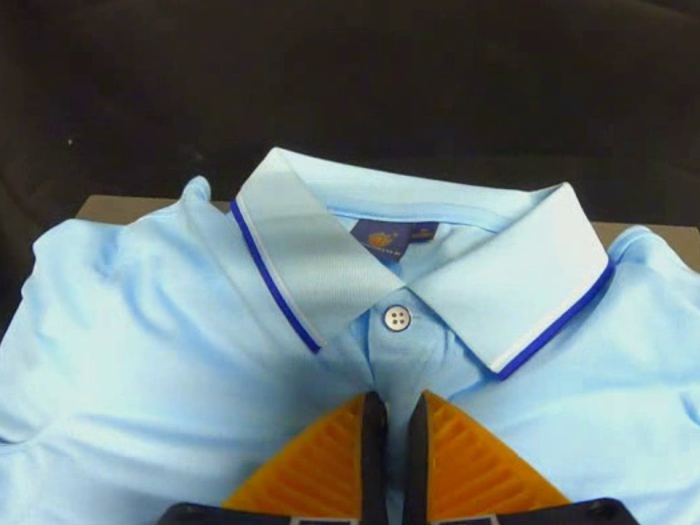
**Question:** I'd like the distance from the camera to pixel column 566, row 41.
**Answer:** ~46.8 cm

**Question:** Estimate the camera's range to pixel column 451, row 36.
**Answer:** ~49.4 cm

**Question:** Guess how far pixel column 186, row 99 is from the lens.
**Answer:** ~63.1 cm

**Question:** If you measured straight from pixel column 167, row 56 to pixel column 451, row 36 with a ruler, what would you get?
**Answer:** ~42.4 cm

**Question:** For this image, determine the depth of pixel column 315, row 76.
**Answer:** ~57.4 cm

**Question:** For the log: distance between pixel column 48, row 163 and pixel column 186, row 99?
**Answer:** ~44.2 cm

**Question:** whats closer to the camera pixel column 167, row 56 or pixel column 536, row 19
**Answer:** Pixel column 536, row 19

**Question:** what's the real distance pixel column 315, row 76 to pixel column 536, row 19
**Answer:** ~32.5 cm

